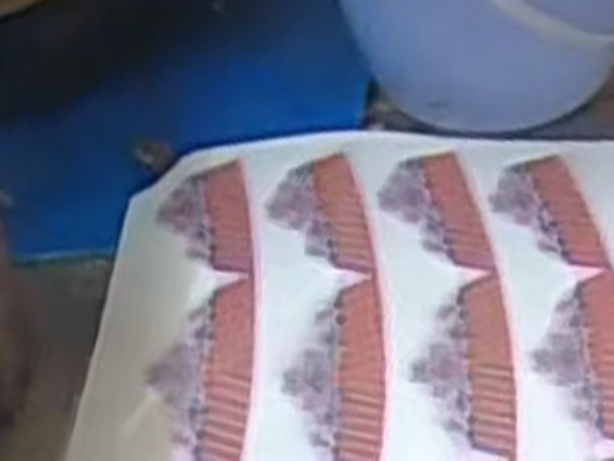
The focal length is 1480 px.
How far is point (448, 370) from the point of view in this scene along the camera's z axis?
513 millimetres

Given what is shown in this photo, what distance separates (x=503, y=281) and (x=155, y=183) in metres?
0.147

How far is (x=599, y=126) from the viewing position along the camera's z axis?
0.604 meters

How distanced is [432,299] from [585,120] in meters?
0.121

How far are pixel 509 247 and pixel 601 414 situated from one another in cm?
8.8

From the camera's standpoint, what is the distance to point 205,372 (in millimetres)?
523

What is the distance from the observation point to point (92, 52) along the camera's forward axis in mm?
647

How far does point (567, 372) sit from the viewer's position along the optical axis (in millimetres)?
504

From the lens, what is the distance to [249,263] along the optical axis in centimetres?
55.9

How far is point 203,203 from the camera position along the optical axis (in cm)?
58.0

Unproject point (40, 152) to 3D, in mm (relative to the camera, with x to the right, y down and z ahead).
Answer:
(-111, -34, 645)

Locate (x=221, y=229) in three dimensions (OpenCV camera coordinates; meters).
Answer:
(-0.032, -0.001, 0.569)

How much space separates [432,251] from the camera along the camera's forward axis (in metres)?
0.555

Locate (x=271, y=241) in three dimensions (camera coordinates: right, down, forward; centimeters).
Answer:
(-1.3, 0.4, 56.3)

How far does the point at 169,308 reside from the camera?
54.5 centimetres

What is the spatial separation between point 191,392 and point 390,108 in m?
0.185

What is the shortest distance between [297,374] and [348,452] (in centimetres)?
4.0
